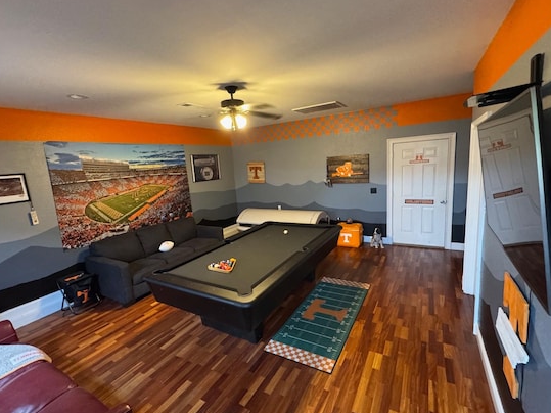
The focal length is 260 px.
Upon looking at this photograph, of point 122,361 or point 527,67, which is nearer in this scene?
point 527,67

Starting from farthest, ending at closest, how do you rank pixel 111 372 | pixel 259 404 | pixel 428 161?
pixel 428 161
pixel 111 372
pixel 259 404

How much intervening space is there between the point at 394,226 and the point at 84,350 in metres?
4.91

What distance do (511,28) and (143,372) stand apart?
3.69 meters

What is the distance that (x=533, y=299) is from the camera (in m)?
1.29

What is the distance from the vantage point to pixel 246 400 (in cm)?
196

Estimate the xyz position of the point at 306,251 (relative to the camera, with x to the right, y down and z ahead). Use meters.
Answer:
(0.33, 0.48, 2.81)

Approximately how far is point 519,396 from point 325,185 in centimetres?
435

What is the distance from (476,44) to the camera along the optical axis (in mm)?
2111

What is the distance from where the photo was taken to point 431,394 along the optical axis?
6.26 feet

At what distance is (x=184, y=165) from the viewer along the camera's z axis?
17.1 feet

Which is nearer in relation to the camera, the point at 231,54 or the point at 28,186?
the point at 231,54

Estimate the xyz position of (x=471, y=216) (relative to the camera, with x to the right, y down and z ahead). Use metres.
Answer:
(2.17, 0.11, 2.92)

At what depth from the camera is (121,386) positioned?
2.16m

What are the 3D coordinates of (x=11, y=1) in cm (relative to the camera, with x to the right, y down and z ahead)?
(-125, -97, 125)

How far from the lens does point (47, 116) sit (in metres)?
3.39

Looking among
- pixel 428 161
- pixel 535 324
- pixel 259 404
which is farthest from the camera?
pixel 428 161

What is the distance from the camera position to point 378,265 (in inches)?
165

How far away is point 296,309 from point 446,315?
1.59m

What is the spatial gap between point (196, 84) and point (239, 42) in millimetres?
1015

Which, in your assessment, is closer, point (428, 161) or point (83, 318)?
point (83, 318)

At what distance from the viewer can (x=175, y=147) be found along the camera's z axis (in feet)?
16.5

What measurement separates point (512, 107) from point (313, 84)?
2.20m
